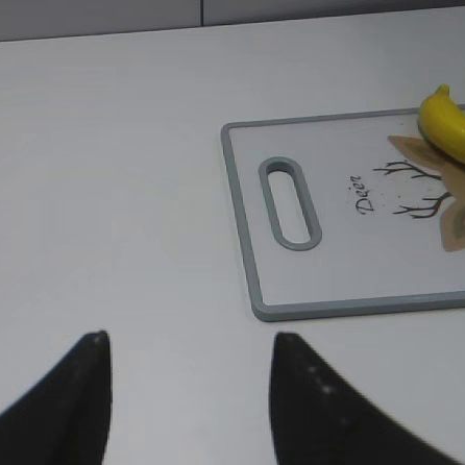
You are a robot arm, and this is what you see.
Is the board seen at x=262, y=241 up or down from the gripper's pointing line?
Down.
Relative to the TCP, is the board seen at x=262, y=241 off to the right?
Yep.
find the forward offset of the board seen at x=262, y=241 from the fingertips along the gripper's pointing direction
Roughly 293 millimetres.
